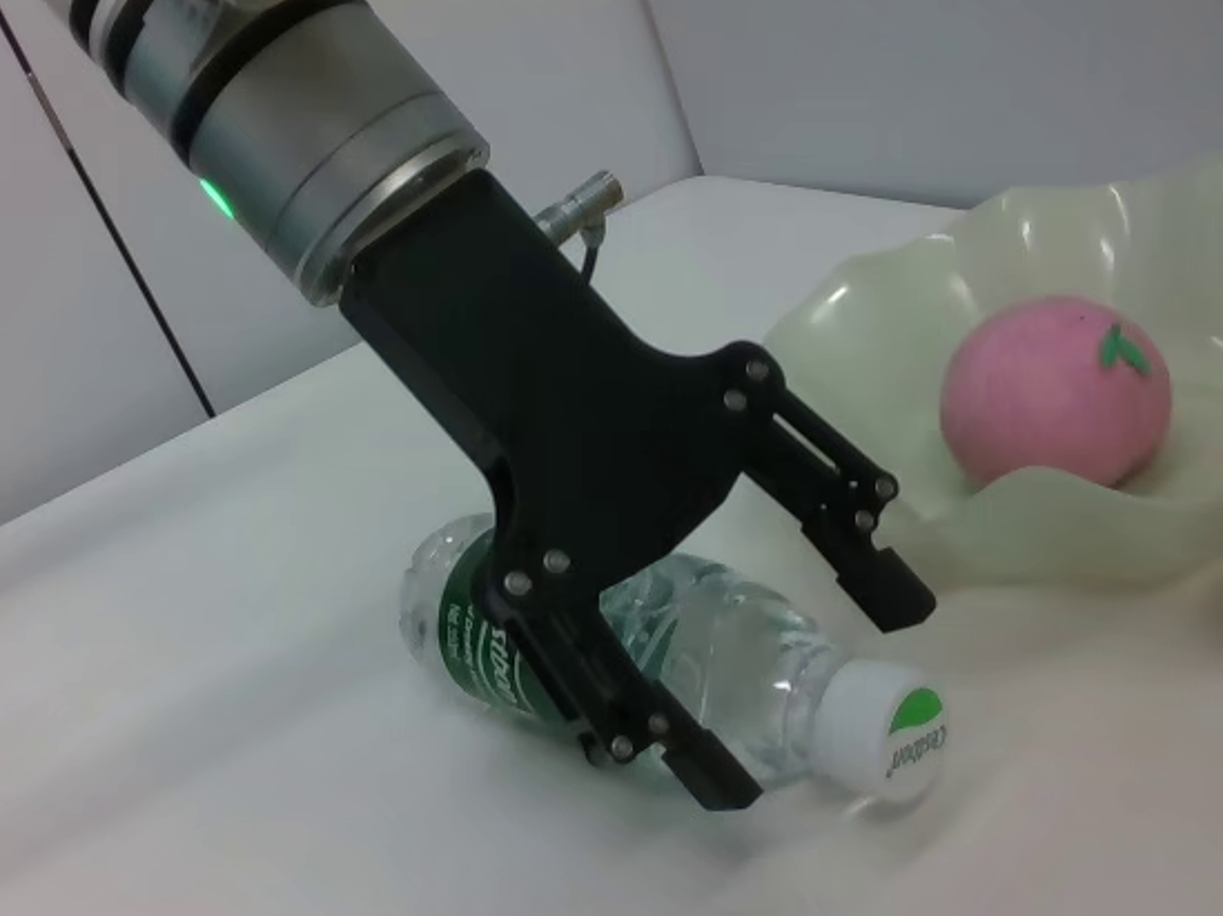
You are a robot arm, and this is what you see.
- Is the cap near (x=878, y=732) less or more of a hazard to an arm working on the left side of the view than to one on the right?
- Less.
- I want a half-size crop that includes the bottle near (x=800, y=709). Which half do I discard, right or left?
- Left.
